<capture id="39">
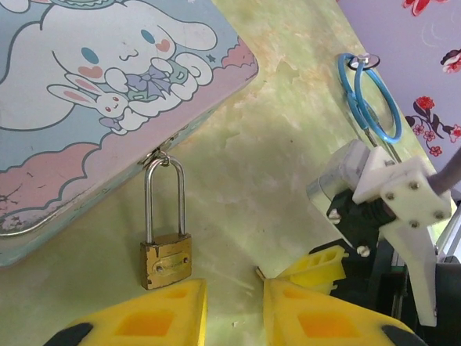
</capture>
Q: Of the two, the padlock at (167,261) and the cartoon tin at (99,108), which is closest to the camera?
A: cartoon tin
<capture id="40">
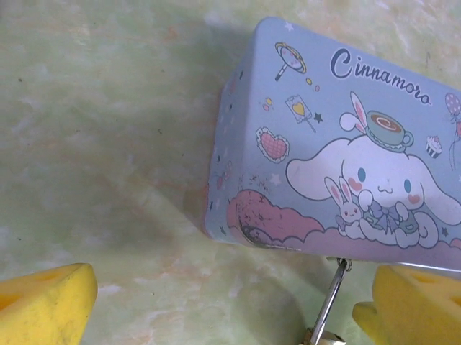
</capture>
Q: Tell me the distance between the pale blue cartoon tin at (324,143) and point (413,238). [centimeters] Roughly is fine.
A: 8
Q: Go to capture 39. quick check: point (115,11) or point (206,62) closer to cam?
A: point (115,11)
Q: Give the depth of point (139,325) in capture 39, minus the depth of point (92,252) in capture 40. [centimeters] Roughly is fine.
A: -10
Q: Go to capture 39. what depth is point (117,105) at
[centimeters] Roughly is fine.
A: 13
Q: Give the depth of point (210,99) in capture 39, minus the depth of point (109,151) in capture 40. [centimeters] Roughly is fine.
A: -3
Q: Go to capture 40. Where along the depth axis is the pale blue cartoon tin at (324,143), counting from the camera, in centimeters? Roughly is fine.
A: 15
